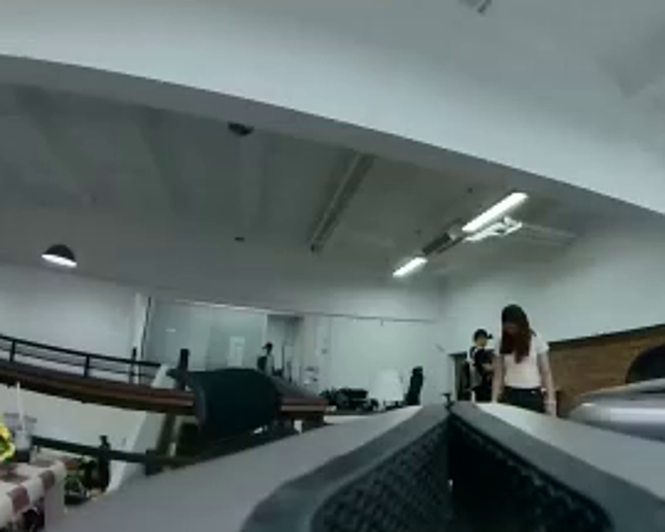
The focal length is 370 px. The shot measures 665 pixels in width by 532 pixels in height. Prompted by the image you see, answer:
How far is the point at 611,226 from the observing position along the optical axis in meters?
3.593

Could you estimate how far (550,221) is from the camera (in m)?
4.100

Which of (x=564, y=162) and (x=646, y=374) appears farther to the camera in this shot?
(x=564, y=162)

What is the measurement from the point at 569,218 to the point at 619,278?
0.989 m

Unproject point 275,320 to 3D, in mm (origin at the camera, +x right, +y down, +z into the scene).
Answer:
(-957, 910, 6458)

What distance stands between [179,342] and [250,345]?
1163 mm

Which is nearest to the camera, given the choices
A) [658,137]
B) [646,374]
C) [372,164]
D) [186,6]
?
[646,374]

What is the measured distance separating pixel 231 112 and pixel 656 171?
2.902 metres

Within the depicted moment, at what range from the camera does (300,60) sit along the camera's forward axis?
159.8 centimetres

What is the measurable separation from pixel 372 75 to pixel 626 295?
3722 mm

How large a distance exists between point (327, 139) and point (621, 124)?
219.7 cm

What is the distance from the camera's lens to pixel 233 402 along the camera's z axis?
2.510 ft

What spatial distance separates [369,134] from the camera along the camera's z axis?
64.86 inches

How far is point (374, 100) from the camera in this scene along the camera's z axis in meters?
1.643

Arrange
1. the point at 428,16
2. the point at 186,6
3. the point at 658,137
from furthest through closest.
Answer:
the point at 658,137
the point at 428,16
the point at 186,6

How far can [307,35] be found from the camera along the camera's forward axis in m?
1.637

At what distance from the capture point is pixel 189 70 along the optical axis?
4.839ft

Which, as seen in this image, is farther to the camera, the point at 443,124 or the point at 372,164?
the point at 372,164

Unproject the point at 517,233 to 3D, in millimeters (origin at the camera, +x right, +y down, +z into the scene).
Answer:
(2291, -374, 4258)

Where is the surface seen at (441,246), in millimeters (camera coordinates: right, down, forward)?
(1447, -252, 4883)

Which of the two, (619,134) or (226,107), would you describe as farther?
(619,134)

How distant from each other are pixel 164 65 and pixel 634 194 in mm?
2802

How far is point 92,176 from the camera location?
17.607 ft
